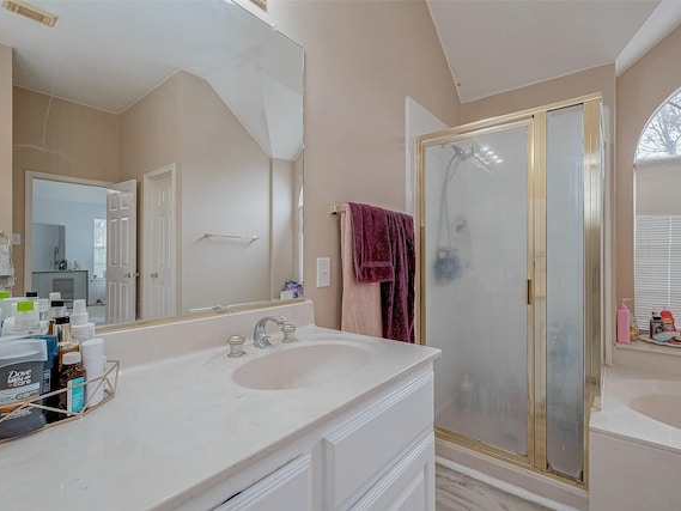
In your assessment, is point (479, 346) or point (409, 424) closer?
point (409, 424)

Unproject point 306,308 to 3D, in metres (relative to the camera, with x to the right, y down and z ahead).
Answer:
(-0.13, 0.20, 1.32)

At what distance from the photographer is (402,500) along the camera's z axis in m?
0.85

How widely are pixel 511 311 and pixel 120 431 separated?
1725 mm

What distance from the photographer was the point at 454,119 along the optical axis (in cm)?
255

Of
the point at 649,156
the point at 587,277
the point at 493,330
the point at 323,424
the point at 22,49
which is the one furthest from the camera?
the point at 649,156

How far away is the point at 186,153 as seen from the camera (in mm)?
1015

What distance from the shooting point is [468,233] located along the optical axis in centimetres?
192

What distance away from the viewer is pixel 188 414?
596 millimetres

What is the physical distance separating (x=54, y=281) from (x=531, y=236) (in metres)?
1.81

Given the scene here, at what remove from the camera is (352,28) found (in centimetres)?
158

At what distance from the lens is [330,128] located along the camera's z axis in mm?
1459

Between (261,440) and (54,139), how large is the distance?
813mm

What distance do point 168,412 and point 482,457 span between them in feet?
5.54

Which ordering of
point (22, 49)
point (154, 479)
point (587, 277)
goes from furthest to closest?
1. point (587, 277)
2. point (22, 49)
3. point (154, 479)

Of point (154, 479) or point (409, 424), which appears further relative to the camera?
point (409, 424)

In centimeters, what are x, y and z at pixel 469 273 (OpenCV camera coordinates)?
(71, 10, 192)

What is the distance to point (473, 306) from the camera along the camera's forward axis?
1926mm

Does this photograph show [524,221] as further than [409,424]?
Yes

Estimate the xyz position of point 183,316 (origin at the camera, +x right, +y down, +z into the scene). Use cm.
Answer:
(-45, 17, 98)

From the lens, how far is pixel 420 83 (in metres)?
2.09

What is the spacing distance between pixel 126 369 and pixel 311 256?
0.73m

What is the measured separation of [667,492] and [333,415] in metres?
1.48
